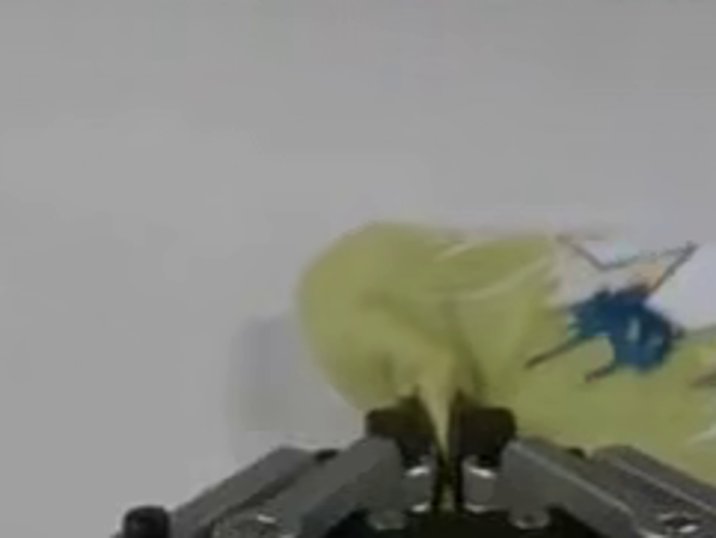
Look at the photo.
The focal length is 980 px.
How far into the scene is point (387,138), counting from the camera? approximately 38.6 cm
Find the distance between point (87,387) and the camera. approximately 25.9 cm
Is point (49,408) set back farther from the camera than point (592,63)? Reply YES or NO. NO
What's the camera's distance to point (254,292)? approximately 29.8 cm
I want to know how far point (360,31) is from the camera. approximately 47.7 cm
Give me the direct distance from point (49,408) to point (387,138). approximately 18.3 cm
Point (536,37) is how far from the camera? approximately 48.8 cm
